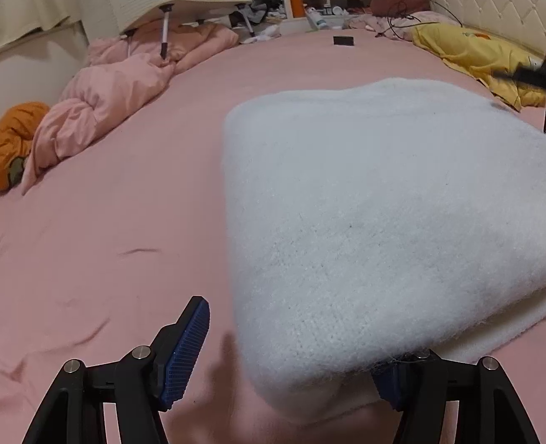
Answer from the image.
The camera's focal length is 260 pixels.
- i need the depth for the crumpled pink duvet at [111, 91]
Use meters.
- 0.454 m from the camera.
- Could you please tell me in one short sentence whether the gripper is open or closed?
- The gripper is open, with its fingers apart.
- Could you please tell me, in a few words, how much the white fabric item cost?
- Sorry, the photo can't show that.
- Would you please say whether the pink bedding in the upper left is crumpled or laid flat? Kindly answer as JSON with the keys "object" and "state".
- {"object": "pink bedding", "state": "crumpled"}
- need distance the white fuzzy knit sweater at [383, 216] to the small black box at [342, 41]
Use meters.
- It comes to 0.886 m.
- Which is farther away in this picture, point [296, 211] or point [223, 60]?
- Point [223, 60] is the more distant one.
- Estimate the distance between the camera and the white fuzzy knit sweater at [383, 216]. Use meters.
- The white fuzzy knit sweater at [383, 216] sits about 0.084 m away.
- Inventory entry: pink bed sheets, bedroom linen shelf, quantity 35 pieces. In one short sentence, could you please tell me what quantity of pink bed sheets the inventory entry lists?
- The entry lists 35 pieces.
